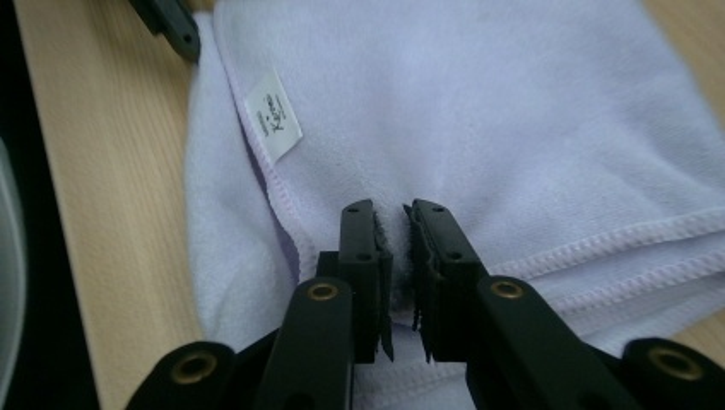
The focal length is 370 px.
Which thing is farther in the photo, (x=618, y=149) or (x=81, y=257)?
(x=618, y=149)

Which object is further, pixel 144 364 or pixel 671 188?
pixel 671 188

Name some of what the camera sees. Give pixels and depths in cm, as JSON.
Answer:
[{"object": "towel", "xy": [479, 110], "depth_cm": 18.7}, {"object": "white label", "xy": [276, 117], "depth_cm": 16.7}]

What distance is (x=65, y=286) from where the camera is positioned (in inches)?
7.26

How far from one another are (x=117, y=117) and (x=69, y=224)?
0.05 meters

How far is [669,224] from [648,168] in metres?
0.03

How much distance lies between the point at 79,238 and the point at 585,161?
228mm

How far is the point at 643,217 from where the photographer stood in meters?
0.16

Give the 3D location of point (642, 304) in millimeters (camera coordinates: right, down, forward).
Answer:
(120, 43, 157)

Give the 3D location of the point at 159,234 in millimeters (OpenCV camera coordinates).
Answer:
(-84, 13, 154)

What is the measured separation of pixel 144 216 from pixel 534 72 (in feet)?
0.67

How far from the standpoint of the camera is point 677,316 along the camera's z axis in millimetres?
161

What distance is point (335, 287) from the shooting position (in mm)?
72

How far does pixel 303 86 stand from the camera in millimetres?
169

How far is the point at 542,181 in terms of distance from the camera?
0.17 meters

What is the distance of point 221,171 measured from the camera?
156 mm

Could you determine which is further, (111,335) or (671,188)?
(671,188)

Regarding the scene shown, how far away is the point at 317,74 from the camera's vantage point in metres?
0.17
